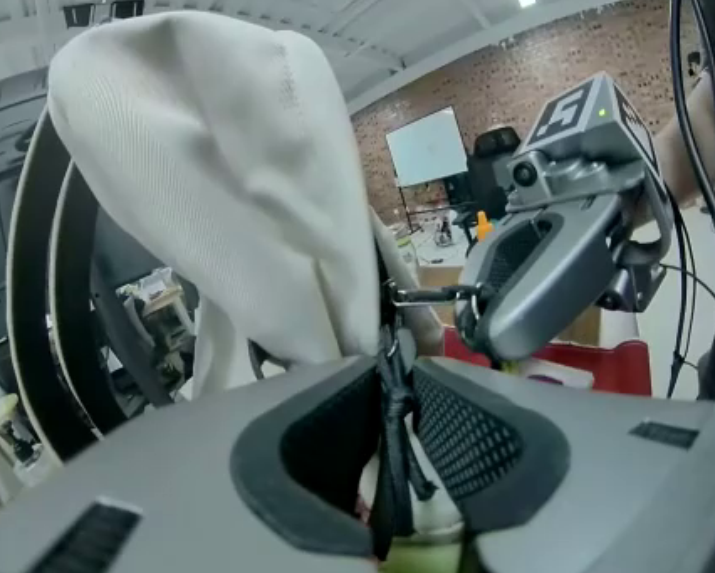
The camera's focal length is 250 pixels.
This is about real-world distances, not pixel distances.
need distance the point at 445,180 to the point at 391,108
192 cm
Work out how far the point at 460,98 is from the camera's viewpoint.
321 cm
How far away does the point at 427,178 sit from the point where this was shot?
373 cm
